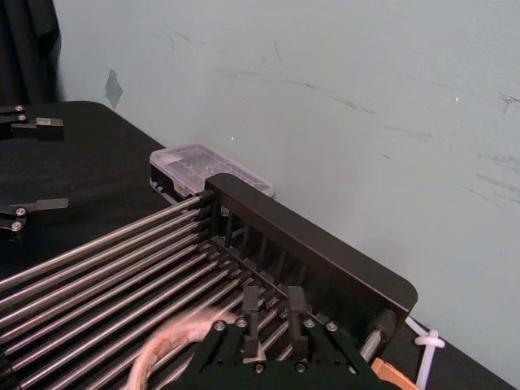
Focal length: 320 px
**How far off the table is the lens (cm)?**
Approximately 25.2 cm

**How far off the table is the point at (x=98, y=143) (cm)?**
Approximately 0.0 cm

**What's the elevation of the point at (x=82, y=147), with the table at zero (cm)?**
Approximately 0.0 cm

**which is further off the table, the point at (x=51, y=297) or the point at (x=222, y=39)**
The point at (x=222, y=39)

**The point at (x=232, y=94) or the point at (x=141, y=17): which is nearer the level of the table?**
The point at (x=232, y=94)

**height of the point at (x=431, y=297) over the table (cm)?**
Approximately 2.5 cm

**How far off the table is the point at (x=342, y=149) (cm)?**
Approximately 12.8 cm

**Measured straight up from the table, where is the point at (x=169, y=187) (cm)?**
Approximately 2.5 cm

